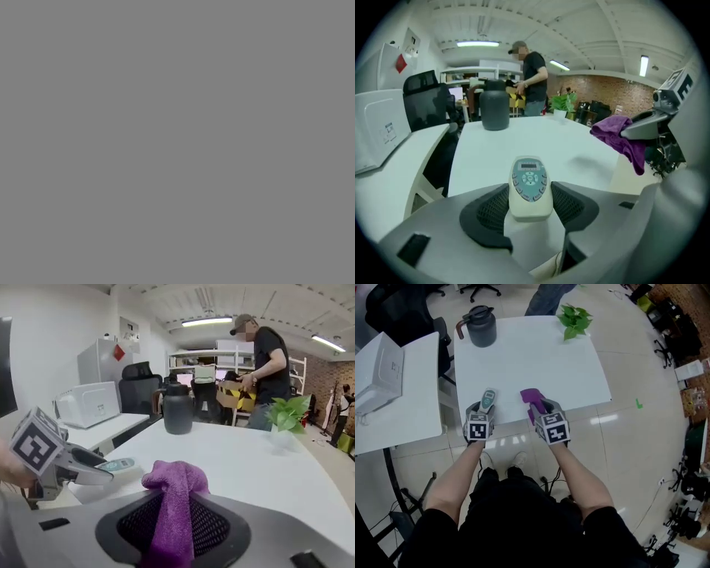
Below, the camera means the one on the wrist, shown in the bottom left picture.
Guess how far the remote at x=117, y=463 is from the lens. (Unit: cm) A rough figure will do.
22 centimeters

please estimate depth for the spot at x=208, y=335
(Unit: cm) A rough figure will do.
287 centimeters

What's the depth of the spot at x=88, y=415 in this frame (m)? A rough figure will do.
0.54 meters

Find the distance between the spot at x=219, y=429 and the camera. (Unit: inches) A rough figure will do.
21 inches

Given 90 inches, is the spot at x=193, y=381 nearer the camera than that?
Yes

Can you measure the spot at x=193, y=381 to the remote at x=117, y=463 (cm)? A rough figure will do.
169 centimeters

